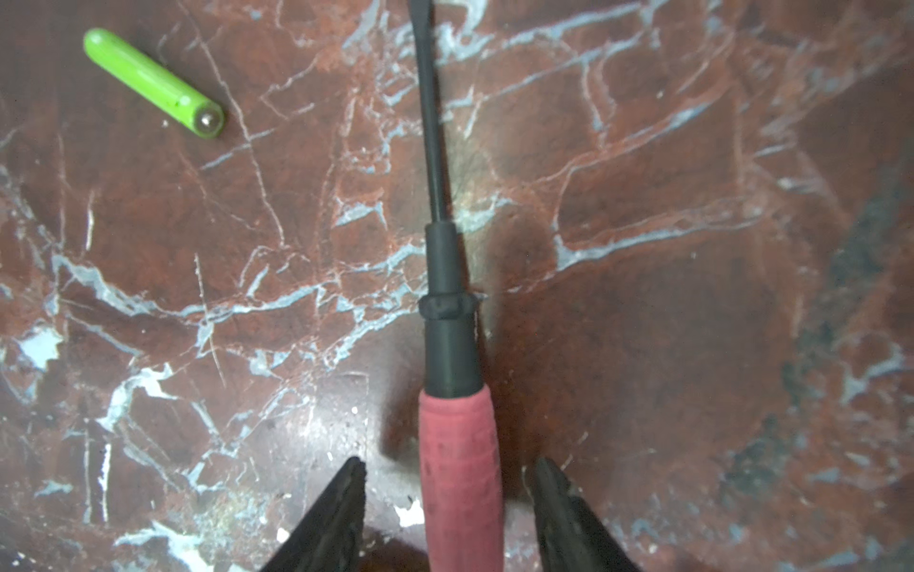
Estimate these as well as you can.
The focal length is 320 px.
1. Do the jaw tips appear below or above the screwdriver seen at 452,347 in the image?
below
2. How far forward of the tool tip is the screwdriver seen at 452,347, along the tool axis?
roughly 0.6 centimetres
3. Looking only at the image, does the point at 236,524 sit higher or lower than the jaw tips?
lower
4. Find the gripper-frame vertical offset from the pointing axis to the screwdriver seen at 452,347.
3.7 centimetres up
